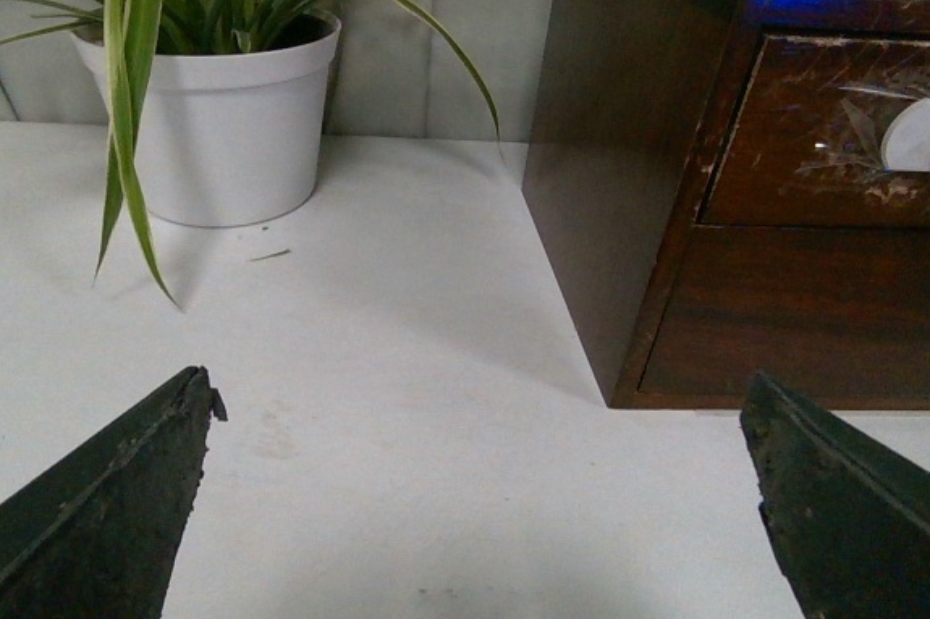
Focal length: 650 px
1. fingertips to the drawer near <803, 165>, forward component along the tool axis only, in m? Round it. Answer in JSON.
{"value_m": 0.16}
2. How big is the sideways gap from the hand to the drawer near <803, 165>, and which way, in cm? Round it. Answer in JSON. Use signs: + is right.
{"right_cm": 15}
